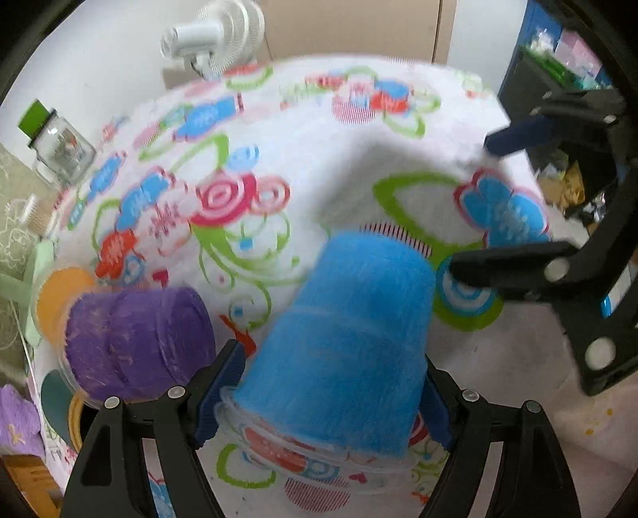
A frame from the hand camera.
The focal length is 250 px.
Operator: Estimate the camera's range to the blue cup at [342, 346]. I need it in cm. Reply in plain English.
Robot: I'd estimate 6.6 centimetres.
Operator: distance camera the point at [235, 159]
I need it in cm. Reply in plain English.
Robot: Estimated at 17.0 centimetres.
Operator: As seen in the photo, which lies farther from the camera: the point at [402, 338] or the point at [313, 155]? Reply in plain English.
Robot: It would be the point at [313, 155].
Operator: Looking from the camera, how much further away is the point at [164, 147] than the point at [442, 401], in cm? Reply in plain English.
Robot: Roughly 12.6 centimetres farther from the camera.
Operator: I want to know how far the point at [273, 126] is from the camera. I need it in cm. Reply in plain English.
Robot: 17.7 centimetres, roughly.
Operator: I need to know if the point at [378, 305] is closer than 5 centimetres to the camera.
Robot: No
